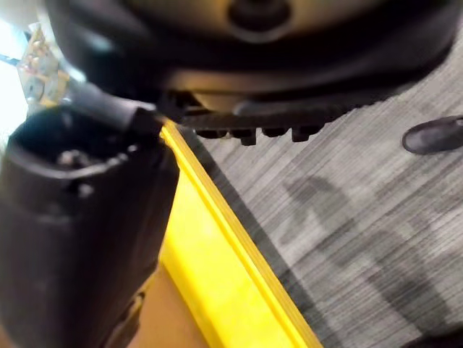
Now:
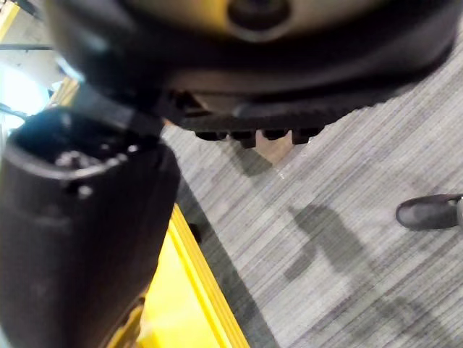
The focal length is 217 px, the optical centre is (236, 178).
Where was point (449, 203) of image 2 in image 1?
[457, 123]
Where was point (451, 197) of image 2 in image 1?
[459, 117]
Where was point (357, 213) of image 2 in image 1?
[364, 142]
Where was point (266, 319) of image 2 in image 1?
[273, 244]
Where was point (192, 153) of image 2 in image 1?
hidden
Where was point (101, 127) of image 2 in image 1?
on the gripper
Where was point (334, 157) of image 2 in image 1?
hidden
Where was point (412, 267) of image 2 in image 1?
[414, 189]
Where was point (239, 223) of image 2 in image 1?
[244, 161]
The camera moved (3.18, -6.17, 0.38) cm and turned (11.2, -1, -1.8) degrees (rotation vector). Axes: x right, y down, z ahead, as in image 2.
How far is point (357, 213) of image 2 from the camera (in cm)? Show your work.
Same point in image 1: (364, 142)
Lens distortion: small
Without the rotation = (364, 142) rotated by (-11.2, 1, 1.8) degrees = (368, 189)
Shift in y = 189 - 213 = -24 px
Pixels from centre = 189 - 178 = 11 px
Depth = (focal length * move down - pixels from centre * move ahead) / shift = (217 * (-6.17) - 11 * 0.38) / (-24) = (-1338.89 - 4.18) / (-24) = -1343.07 / (-24) = 56.0 cm
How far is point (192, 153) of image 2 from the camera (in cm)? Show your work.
Same point in image 1: hidden, so can't triangulate
Depth ≈ 84.8 cm
